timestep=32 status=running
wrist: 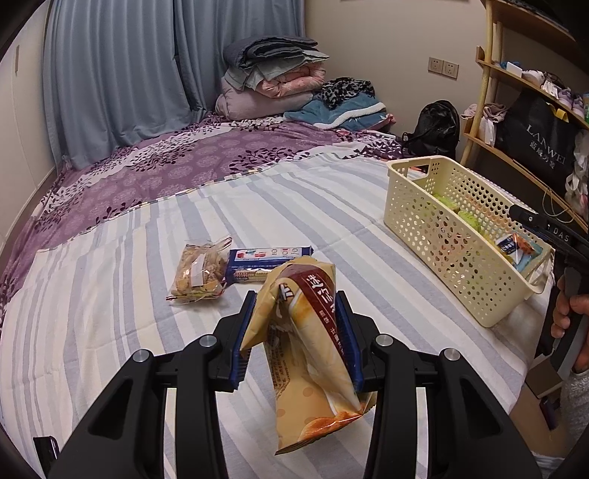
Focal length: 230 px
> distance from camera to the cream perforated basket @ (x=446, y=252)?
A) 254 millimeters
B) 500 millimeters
A
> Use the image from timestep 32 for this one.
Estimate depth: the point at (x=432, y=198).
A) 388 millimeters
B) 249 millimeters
B
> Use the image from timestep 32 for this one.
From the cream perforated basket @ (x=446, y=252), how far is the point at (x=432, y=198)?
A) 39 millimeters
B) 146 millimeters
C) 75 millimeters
C
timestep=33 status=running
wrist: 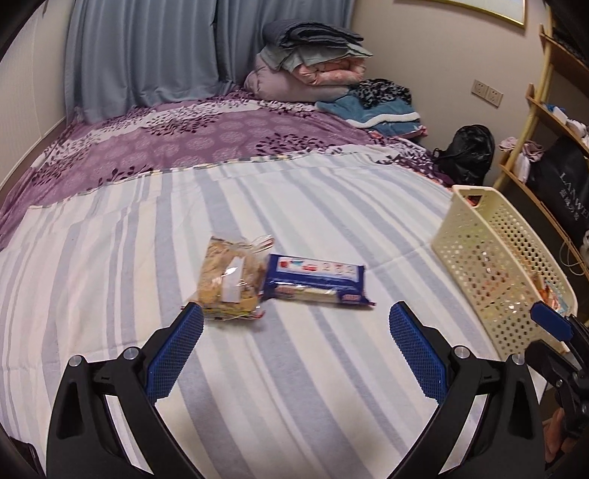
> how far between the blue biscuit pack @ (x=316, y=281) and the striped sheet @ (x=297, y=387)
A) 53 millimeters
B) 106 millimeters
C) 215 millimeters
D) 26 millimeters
B
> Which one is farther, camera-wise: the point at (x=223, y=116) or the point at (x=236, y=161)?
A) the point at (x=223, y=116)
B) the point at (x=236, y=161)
A
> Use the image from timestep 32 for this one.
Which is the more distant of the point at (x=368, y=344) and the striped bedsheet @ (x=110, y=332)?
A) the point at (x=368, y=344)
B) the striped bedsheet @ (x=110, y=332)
B
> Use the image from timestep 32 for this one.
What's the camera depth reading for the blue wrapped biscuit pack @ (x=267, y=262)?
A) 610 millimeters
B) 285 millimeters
B
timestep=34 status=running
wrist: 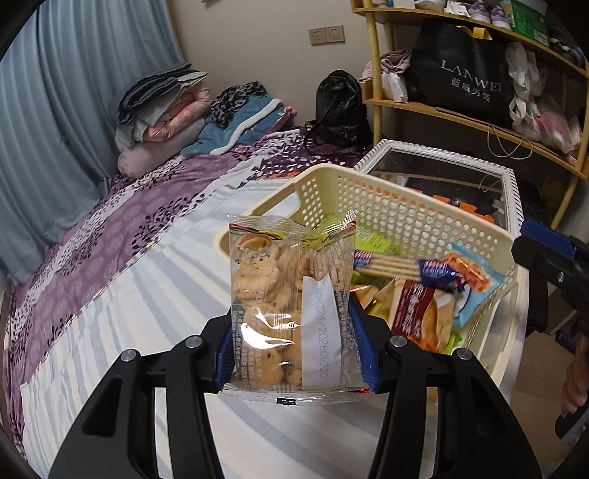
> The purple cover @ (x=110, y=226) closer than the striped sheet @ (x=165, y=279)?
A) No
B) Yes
A
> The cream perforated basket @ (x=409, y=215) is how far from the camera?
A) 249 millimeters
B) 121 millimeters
A
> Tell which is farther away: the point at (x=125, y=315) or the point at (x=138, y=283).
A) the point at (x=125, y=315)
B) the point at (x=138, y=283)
B
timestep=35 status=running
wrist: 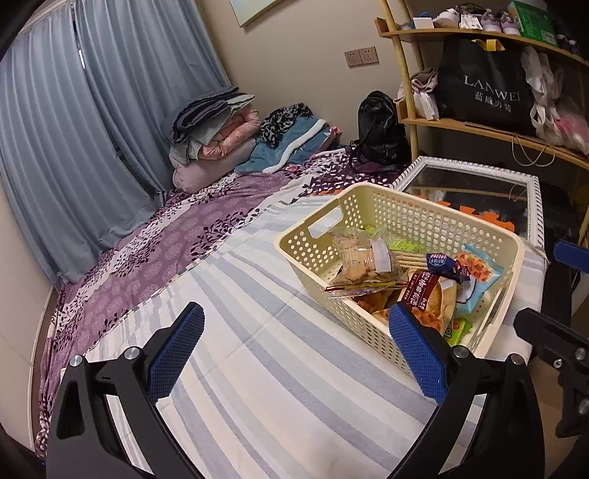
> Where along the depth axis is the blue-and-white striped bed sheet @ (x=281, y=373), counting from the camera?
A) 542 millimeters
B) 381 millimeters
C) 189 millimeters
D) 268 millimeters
D
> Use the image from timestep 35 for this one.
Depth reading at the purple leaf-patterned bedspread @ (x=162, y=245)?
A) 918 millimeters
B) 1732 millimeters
A
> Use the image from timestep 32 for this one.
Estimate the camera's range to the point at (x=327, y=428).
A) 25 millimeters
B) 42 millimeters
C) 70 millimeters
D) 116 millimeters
C
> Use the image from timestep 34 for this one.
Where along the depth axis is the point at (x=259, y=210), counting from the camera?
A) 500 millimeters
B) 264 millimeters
B
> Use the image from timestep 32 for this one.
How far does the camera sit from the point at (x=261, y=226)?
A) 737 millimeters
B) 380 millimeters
B
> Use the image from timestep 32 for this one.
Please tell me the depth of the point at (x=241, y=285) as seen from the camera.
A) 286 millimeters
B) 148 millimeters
A
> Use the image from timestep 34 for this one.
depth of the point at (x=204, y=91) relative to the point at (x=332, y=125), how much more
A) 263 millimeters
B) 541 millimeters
A
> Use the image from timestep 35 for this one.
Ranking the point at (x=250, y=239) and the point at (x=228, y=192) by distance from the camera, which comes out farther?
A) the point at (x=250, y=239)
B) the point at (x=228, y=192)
B
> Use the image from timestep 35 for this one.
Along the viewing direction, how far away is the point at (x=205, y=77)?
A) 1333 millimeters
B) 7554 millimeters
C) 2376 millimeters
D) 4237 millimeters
A
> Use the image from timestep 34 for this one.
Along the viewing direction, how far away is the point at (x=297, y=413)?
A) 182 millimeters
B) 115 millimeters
A
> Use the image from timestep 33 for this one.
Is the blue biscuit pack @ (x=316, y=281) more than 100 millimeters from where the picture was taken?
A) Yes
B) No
A
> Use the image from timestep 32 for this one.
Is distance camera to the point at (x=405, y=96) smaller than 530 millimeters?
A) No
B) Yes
A
